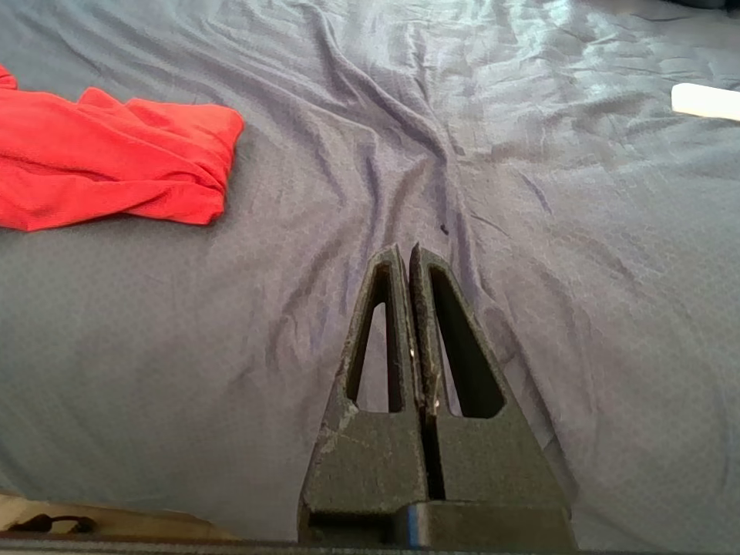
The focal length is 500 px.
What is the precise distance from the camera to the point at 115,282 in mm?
334

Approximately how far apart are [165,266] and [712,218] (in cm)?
40.0

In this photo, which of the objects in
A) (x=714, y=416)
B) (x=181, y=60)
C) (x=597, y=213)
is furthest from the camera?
(x=181, y=60)

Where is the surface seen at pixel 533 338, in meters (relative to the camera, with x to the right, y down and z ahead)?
(0.093, 0.035, 0.284)

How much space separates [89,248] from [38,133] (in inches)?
3.86

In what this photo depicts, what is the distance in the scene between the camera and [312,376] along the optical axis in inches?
11.44

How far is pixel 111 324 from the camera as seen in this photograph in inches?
12.67

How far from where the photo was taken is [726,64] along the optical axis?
23.98 inches

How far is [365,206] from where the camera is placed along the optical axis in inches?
14.32

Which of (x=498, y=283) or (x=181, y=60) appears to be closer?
(x=498, y=283)

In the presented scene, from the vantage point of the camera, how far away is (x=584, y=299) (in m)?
0.306

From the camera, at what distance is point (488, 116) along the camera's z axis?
0.478 meters

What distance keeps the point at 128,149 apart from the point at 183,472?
22.4 cm

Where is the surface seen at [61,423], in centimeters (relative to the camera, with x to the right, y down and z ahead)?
(-20.0, 9.5, 31.7)

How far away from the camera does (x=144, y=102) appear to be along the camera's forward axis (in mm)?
424

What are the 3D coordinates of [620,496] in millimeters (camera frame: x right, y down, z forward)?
(120, 105, 239)

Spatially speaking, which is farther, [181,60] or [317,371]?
[181,60]

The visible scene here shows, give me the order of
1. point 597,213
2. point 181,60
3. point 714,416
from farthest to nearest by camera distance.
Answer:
point 181,60 > point 597,213 > point 714,416

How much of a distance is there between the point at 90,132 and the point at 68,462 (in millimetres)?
230

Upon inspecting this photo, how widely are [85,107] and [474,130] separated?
0.323 m

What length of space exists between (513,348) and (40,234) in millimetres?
337

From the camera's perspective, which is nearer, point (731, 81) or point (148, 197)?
point (148, 197)

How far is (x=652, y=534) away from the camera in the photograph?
231mm
